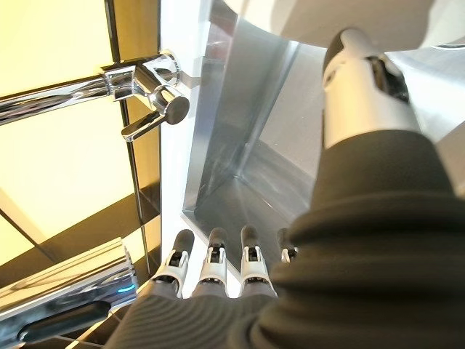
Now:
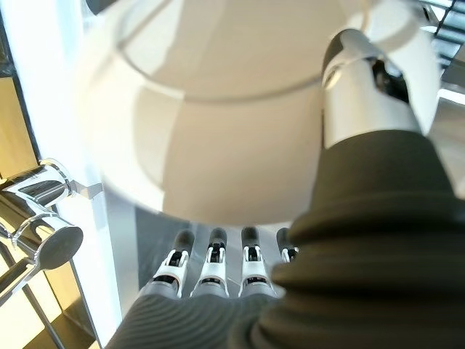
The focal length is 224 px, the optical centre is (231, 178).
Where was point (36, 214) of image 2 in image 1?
[162, 84]
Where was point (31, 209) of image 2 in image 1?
[158, 80]
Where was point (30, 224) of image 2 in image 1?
[159, 90]
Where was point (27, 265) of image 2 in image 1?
[159, 115]
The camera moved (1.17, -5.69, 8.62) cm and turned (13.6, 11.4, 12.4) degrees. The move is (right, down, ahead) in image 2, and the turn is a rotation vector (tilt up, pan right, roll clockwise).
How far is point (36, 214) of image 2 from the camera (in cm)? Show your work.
Same point in image 1: (162, 84)
Lens distortion: small
With the camera's turn undone = (162, 84) rotated by (-13.6, -11.4, -12.4) degrees = (102, 158)
Shift in x = 102 − 36 = 66 px
Pixels from centre = 102 − 231 = -129 px
Depth = (focal length × move right − pixels from centre × move ahead) / shift = (224 × 1.17 − (-129) × 8.62) / 66 = (262.08 − (-1111.98)) / 66 = 1374.06 / 66 = 20.8 cm
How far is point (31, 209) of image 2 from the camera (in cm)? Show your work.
Same point in image 1: (158, 80)
Lens distortion: small
With the camera's turn undone = (158, 80) rotated by (-13.6, -11.4, -12.4) degrees = (97, 155)
Shift in x = 97 − 31 = 66 px
Pixels from centre = 97 − 231 = -134 px
Depth = (focal length × move right − pixels from centre × move ahead) / shift = (224 × 1.17 − (-134) × 8.62) / 66 = (262.08 − (-1155.08)) / 66 = 1417.16 / 66 = 21.5 cm
